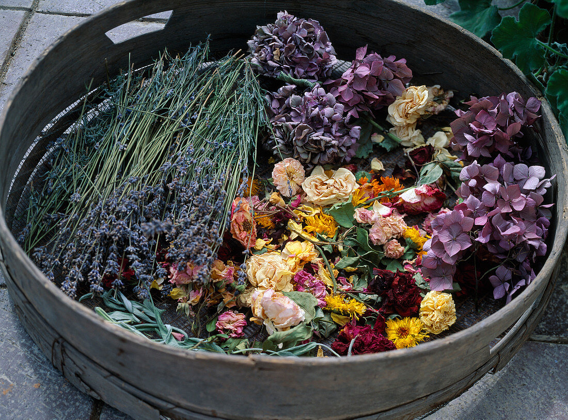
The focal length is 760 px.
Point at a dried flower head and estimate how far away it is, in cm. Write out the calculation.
Position in the image: (371, 81)
Endpoints: (335, 96), (407, 67)
Apparent span = √((407 − 335)² + (96 − 67)²) = 78 px
True span ≈ 9.3 cm
Depth = focal length × true span / apparent span = 760 × 9.3 / 78 = 90.6 cm
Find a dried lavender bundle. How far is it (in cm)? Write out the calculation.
Position in the image: (146, 174)
Endpoints: (53, 279), (246, 61)
Apparent span = √((246 − 53)² + (279 − 61)²) = 291 px
True span ≈ 30.7 cm
Depth = focal length × true span / apparent span = 760 × 30.7 / 291 = 80.2 cm
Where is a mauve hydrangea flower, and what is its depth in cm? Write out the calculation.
Position in the image: (310, 128)
Endpoints: (269, 102), (354, 152)
Apparent span = √((354 − 269)² + (152 − 102)²) = 99 px
True span ≈ 11.5 cm
Depth = focal length × true span / apparent span = 760 × 11.5 / 99 = 88.3 cm
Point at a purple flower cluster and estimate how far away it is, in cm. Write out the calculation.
Position in the image: (492, 225)
Endpoints: (439, 289), (540, 166)
Apparent span = √((540 − 439)² + (289 − 166)²) = 159 px
True span ≈ 17.1 cm
Depth = focal length × true span / apparent span = 760 × 17.1 / 159 = 81.7 cm
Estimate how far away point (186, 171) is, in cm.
78.6
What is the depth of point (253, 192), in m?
0.877
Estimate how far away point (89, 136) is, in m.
0.818
